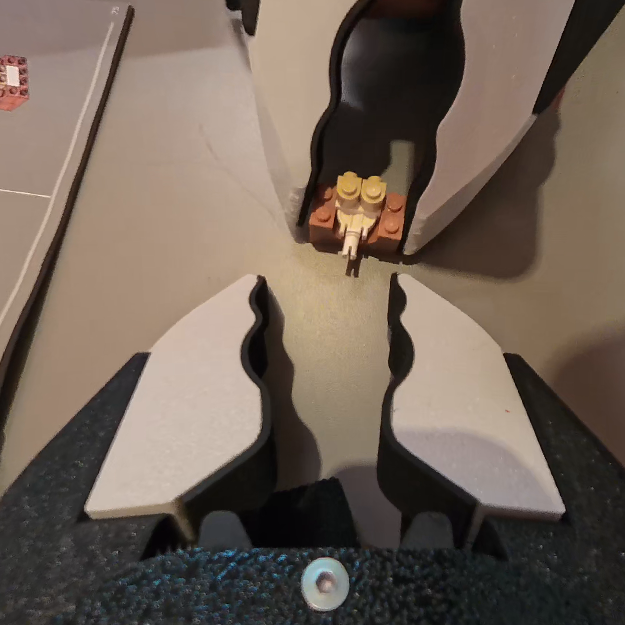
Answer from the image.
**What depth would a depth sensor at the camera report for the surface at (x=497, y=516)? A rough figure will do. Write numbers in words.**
Six centimetres.

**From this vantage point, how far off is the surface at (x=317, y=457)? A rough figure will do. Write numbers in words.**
Thirteen centimetres.

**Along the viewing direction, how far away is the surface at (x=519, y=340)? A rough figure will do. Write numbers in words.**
Fourteen centimetres.

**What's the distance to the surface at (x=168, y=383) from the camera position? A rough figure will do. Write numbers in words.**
Eight centimetres.

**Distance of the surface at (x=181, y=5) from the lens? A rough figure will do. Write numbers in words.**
Eighteen centimetres.

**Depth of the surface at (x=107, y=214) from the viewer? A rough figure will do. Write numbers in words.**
Sixteen centimetres.

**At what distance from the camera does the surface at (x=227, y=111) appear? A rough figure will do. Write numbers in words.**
Seventeen centimetres.

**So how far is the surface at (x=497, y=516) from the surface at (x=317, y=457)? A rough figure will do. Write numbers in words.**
Eight centimetres.

